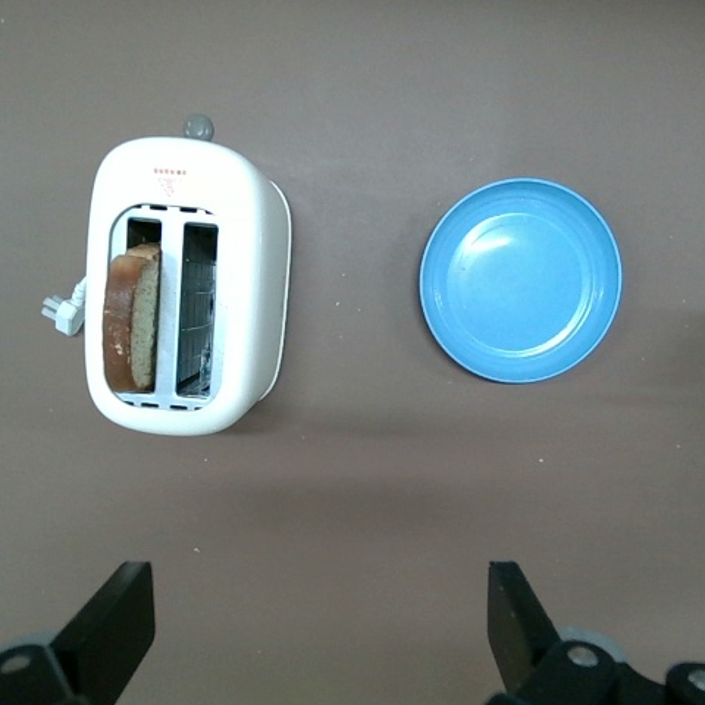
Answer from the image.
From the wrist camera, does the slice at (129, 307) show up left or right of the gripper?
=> left
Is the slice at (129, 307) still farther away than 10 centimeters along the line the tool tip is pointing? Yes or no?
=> yes
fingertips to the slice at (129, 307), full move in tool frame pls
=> 14.1 centimeters left / 7.7 centimeters up / 21.8 centimeters forward
